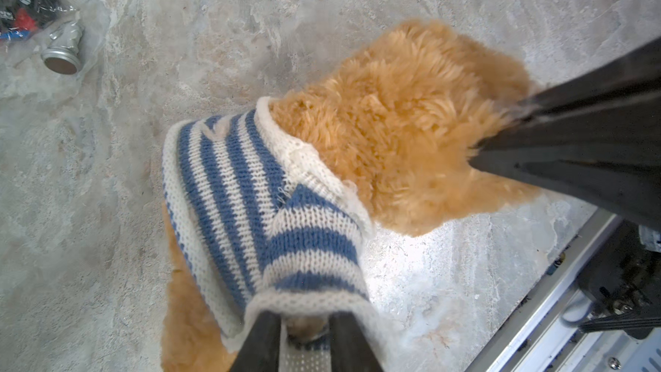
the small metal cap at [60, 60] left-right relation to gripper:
Left
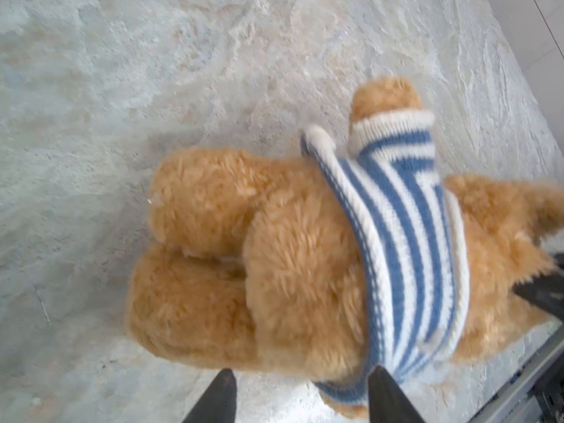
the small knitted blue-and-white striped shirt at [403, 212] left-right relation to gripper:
Right
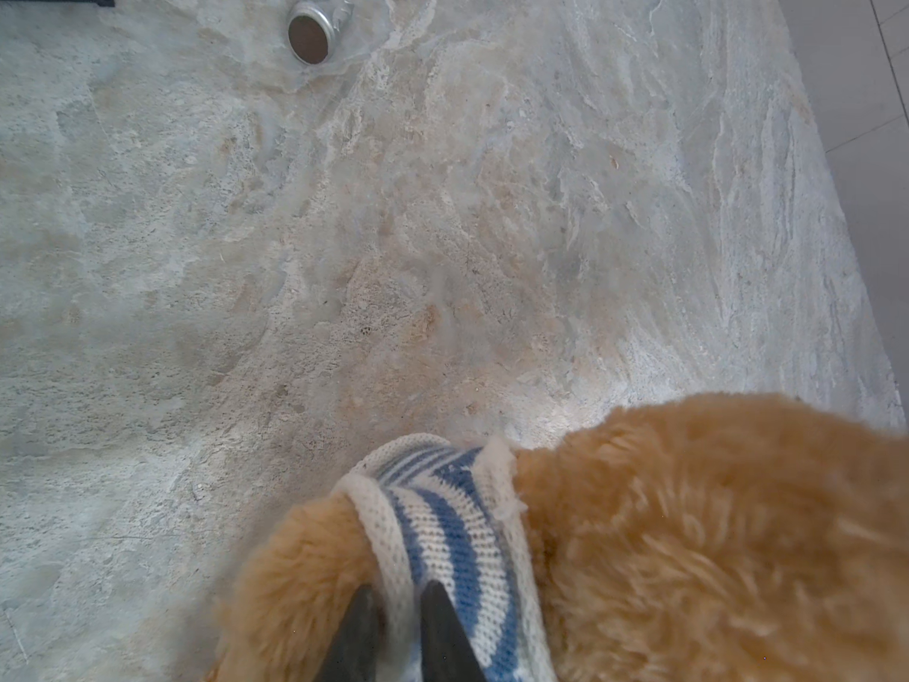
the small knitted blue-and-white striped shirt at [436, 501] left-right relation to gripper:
Right
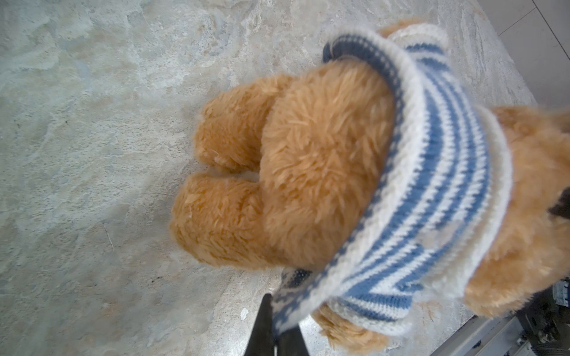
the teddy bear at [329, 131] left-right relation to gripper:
Right
